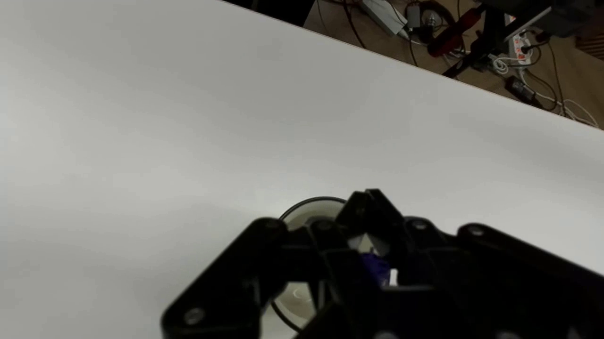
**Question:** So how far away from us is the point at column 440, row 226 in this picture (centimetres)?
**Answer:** About 37.5 centimetres

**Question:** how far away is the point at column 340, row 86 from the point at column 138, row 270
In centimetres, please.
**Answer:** About 26.5 centimetres

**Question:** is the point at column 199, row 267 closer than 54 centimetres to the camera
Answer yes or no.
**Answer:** Yes

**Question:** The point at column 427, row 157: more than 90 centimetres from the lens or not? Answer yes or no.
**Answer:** No

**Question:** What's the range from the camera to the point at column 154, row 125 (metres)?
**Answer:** About 0.310 metres

